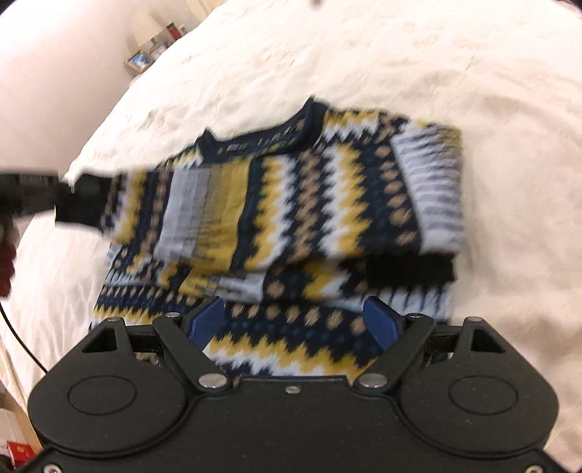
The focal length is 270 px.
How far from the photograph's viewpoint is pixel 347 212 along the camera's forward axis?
0.201 metres

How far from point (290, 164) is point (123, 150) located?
1.465 ft

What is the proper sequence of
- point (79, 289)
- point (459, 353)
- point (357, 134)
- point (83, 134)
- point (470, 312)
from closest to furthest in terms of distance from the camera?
point (459, 353), point (470, 312), point (357, 134), point (79, 289), point (83, 134)

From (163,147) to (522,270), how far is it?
0.497 m

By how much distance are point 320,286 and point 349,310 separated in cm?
2.6

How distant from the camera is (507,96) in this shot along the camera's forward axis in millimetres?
201

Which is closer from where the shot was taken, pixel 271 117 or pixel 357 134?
pixel 357 134

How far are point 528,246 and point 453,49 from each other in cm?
33.2

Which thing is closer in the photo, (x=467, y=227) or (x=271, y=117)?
(x=467, y=227)

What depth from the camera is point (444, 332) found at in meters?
0.081

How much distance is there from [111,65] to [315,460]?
1.989 m

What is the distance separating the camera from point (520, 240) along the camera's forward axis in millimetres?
143

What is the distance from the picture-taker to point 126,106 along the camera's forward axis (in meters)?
0.663

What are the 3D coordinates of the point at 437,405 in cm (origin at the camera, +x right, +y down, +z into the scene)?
(3.0, 3.6, 4.4)

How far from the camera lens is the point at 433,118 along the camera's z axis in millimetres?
227

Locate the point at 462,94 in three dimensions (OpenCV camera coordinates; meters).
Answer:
(0.187, -0.164, 0.230)

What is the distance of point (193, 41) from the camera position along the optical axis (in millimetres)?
798

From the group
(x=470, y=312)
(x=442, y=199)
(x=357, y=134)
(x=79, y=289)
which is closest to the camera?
(x=470, y=312)

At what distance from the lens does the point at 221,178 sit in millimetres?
268

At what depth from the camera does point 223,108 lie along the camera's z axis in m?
0.389

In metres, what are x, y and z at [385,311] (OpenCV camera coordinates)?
(0.037, 0.029, 0.105)

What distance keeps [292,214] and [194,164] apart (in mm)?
188

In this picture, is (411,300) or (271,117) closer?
(411,300)
